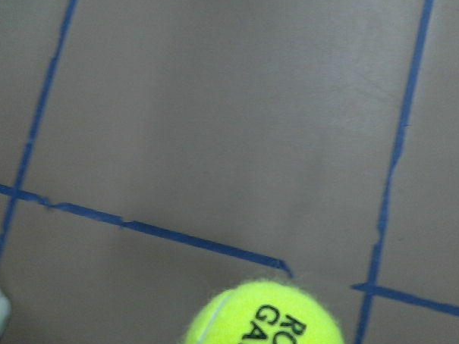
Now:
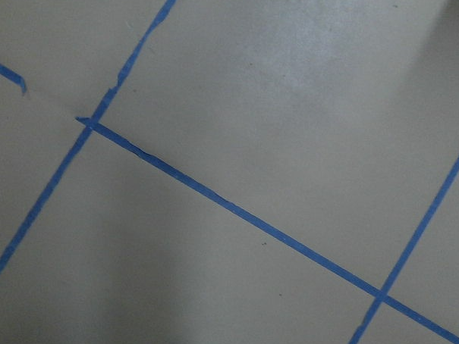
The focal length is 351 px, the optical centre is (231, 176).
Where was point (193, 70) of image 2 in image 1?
[452, 195]
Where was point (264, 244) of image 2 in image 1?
out of view
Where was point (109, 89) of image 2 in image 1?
[374, 246]
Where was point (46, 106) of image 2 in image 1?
[317, 284]
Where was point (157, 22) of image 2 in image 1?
[396, 159]
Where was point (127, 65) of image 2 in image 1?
[383, 214]
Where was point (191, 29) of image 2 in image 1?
[434, 154]
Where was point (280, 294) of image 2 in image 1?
out of view
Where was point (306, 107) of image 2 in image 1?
out of view
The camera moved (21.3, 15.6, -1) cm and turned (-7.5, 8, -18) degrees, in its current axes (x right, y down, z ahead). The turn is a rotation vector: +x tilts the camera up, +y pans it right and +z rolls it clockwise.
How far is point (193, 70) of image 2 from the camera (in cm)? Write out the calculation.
Match in image 1: (452, 195)
Lens distortion: small
Corrected for the turn = (452, 195) rotated by (7.5, -8, 18) degrees = (379, 205)
Parallax in x = 379 − 193 = 186 px
Pixels from centre = 379 − 231 = 148 px
Depth = (focal length × move right − pixels from centre × move ahead) / parallax = (351 × 21.3 − 148 × (-1)) / 186 = (7476.3 − (-148)) / 186 = 7624.3 / 186 = 41.0 cm
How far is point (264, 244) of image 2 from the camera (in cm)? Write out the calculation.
Match in image 1: out of view, so can't triangulate
Estimated depth ≈ 41.4 cm
